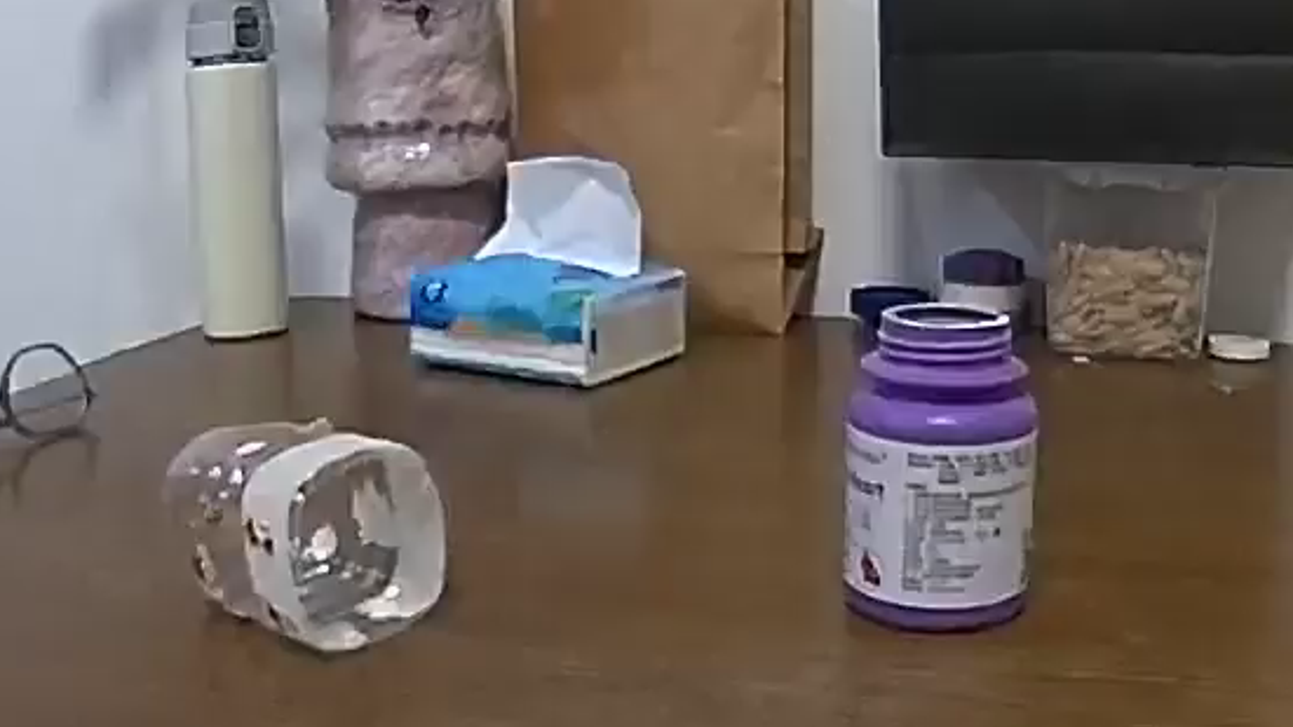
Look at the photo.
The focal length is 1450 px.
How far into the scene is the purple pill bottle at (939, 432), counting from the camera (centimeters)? 44.7 cm
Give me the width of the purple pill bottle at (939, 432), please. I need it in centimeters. 6.0 cm
